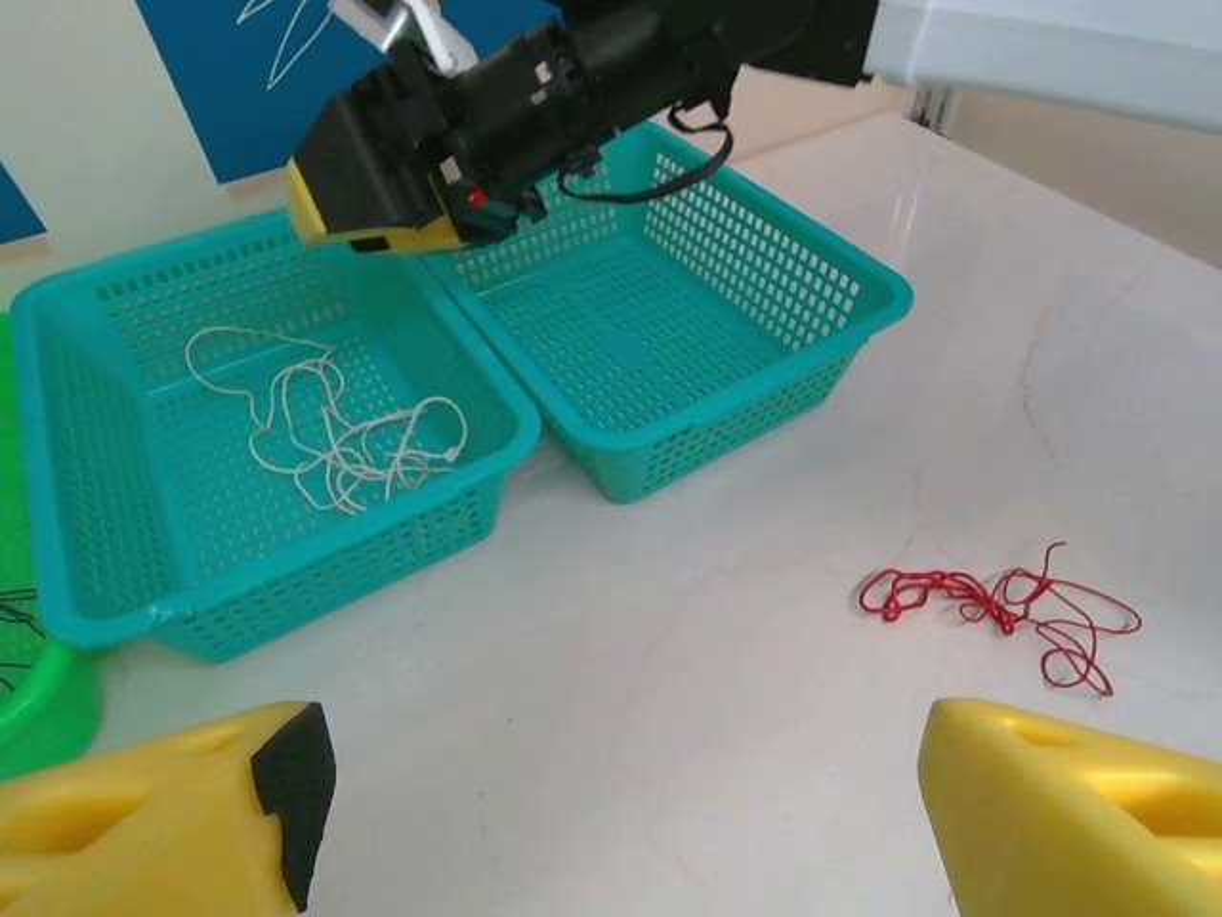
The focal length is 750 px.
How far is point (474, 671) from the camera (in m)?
0.438
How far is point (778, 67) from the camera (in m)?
0.284
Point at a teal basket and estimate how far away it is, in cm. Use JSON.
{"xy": [176, 543], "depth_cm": 50.0}
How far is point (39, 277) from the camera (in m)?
0.566
